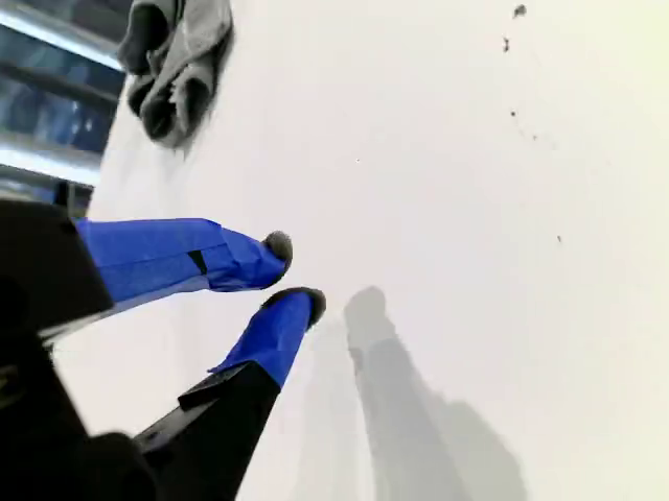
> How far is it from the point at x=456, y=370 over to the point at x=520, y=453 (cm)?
approximately 2.6cm
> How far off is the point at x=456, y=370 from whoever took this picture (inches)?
approximately 5.2in
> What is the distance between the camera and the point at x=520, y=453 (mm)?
approximately 115mm
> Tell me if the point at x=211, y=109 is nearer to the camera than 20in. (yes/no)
yes
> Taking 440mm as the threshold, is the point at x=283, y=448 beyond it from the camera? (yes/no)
no
